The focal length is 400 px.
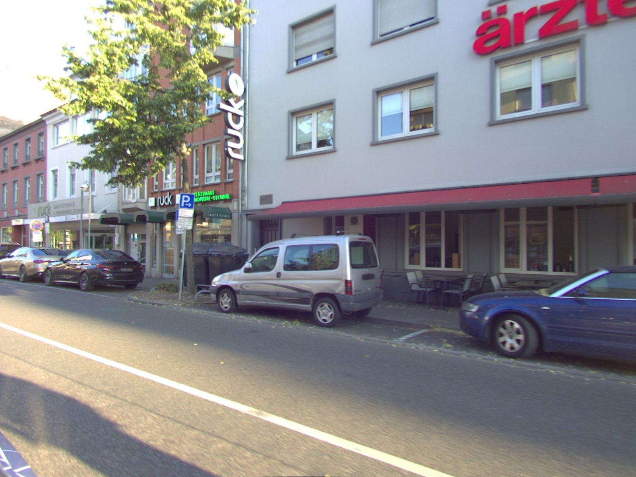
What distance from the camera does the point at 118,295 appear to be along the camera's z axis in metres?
12.3

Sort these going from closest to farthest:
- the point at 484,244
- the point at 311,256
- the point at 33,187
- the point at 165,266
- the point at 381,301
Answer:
the point at 311,256 < the point at 381,301 < the point at 484,244 < the point at 165,266 < the point at 33,187

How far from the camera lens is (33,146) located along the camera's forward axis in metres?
27.4

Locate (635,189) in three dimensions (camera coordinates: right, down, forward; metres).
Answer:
(5.82, -0.88, 7.49)

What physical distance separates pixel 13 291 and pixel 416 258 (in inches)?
517

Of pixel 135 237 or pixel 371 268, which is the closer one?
pixel 371 268

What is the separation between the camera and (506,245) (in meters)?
10.3

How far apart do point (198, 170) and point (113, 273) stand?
5837 mm

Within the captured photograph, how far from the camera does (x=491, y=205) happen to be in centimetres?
845

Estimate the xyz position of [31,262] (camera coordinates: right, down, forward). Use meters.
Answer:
(-11.80, 0.99, 15.96)

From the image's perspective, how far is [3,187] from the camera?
30.8 m

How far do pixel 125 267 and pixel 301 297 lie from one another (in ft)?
27.4

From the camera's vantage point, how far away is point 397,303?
1079 centimetres

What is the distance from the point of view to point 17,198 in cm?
2965

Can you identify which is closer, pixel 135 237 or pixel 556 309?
pixel 556 309

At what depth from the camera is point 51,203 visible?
22.5 metres

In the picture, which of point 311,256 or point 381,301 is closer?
point 311,256

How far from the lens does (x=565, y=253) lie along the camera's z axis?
539 inches

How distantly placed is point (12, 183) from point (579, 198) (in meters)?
35.9

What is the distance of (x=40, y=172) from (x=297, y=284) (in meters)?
26.7

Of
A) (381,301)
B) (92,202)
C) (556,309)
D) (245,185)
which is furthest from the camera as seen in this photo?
(92,202)

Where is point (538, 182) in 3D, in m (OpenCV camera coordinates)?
(5.16, -1.27, 9.46)

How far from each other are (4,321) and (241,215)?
8.81 m
